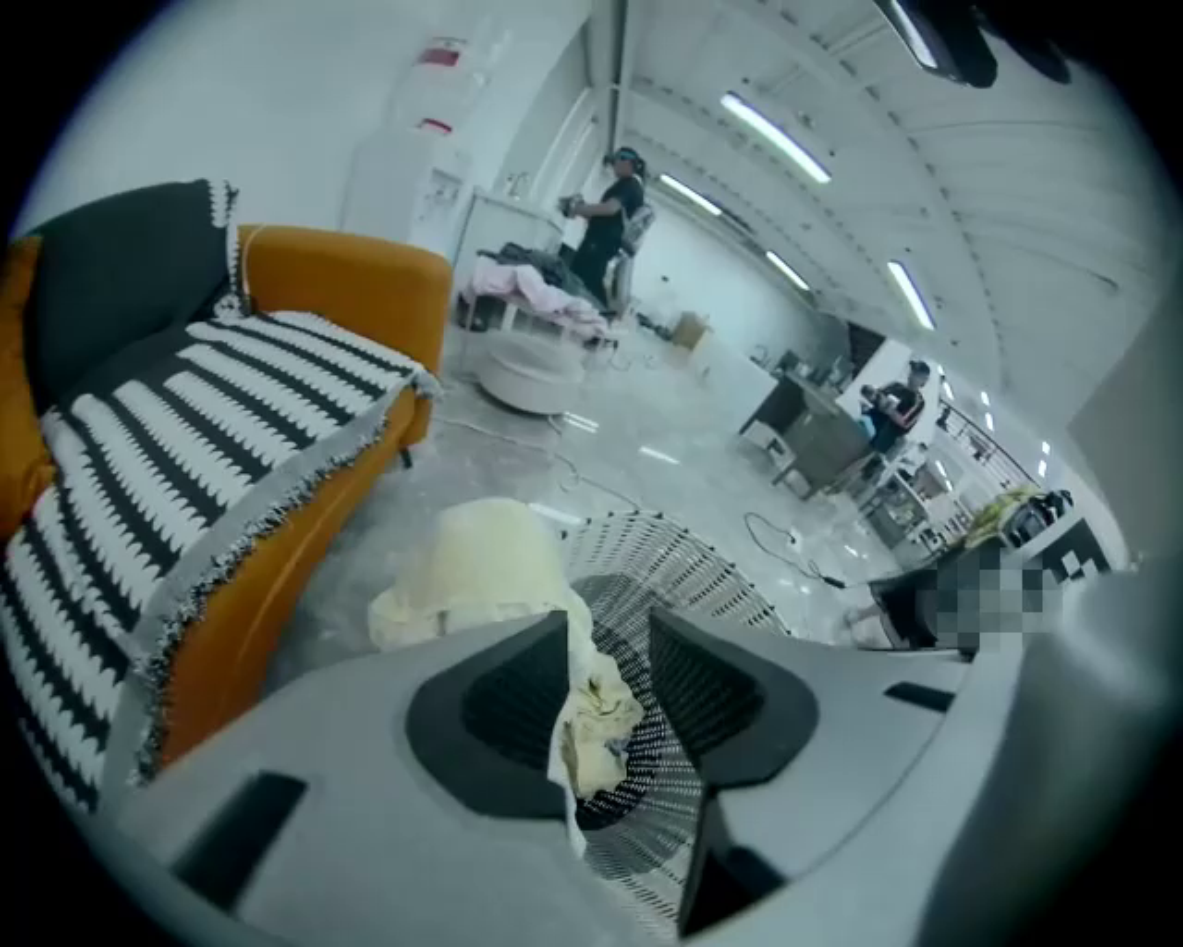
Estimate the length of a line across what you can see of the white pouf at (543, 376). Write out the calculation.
Real span ≈ 35.8 cm
Endpoints: (483, 361), (578, 386)
Apparent span = √((578 − 483)² + (386 − 361)²) = 98 px
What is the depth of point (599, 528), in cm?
32.8
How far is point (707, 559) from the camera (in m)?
0.357
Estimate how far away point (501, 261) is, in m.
0.704
